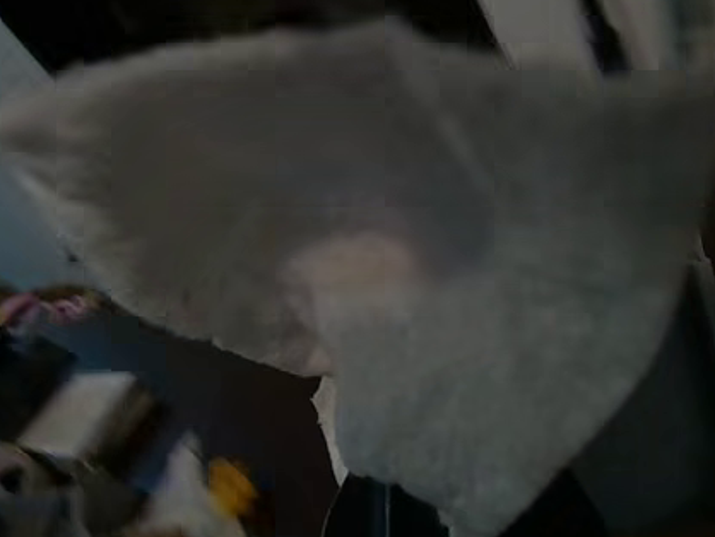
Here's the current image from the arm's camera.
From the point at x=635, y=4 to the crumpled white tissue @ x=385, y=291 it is 21 inches.
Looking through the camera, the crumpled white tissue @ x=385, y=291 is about 3 inches away.
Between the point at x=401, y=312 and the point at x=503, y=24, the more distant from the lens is the point at x=503, y=24.
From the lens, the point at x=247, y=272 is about 3 inches away.
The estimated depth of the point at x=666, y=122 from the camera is 3 inches.
